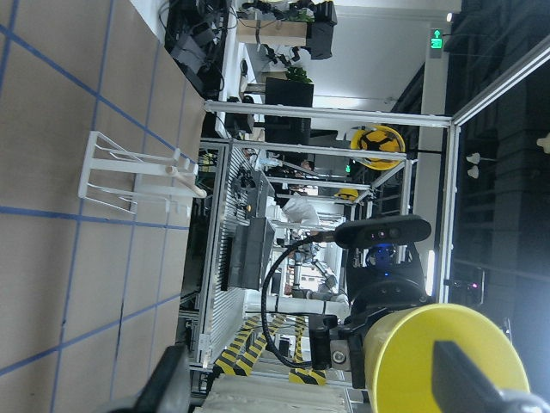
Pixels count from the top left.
1. Tell me how far into the scene the point at <203, 116> sits, measured from the camera. Answer in a sentence.
From the viewpoint of this photo, the point at <203, 116> is 1442 mm away.
2. depth of the point at <503, 400>
Answer in a sentence.
Seen from the camera, the point at <503, 400> lies at a depth of 111 mm.
3. the camera and the point at <8, 135> more than 400 mm apart?
yep
4. What is the depth value of the point at <487, 338>? Answer in a sentence.
Along the camera's viewing axis, the point at <487, 338> is 246 mm out.
